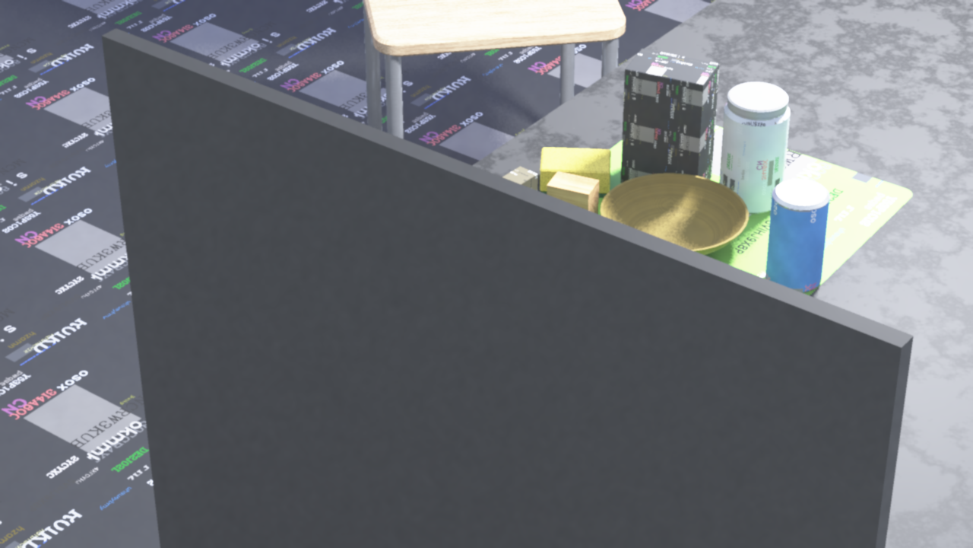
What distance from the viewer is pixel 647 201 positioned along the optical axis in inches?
103.94

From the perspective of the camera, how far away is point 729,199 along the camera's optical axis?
8.581 ft

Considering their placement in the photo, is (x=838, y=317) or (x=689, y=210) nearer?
(x=838, y=317)

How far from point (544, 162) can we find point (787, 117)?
1.013 feet

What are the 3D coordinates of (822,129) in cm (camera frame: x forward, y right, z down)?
(281.6, 44.4, -19.1)

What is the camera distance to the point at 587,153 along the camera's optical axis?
268.8cm

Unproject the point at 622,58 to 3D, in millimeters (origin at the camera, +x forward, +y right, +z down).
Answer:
(4541, 291, -460)

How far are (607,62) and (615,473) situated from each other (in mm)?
1845

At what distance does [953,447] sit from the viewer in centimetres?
225.5

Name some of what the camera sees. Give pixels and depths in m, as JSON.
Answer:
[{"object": "can", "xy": [797, 234], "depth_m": 2.445}, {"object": "bowl", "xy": [679, 209], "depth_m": 2.638}]

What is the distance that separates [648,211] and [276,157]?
2.358ft

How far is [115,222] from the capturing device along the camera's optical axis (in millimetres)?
4001

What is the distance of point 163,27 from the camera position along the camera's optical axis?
4667 millimetres

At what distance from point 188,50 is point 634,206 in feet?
7.047

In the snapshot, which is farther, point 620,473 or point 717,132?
point 717,132

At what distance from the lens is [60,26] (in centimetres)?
467.1

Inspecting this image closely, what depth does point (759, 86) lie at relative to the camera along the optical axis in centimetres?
260.6
